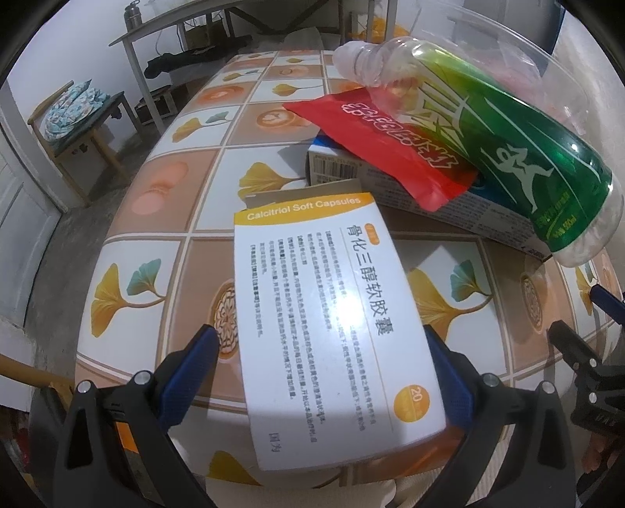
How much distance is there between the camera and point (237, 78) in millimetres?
291

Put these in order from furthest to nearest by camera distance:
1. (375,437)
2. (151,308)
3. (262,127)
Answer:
(262,127) → (151,308) → (375,437)

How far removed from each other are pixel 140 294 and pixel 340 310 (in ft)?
0.389

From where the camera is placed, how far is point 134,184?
16.8cm

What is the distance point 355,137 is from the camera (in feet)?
0.413

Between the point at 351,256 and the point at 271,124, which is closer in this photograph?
the point at 351,256

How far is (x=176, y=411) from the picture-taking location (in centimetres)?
6.3

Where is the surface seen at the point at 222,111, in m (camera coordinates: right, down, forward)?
(-0.105, -0.177, 0.225)

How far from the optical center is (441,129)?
0.367 ft

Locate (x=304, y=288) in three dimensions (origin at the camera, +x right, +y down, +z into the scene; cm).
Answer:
(-0.3, 1.0, 9.1)

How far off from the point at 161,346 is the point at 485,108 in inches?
8.28

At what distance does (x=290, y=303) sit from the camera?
8.9 cm

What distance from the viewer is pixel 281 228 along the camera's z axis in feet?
0.344

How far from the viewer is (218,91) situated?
26.3cm

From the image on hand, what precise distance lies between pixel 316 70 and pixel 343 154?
1.006 ft

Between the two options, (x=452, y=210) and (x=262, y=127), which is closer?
(x=452, y=210)

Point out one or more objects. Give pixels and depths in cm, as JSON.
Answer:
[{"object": "empty green-labelled bottle", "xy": [488, 132], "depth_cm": 8.4}, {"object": "tiled table", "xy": [175, 163], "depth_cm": 17.6}, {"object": "red packet", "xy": [390, 145], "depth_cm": 12.5}]

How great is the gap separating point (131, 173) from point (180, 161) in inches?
47.60
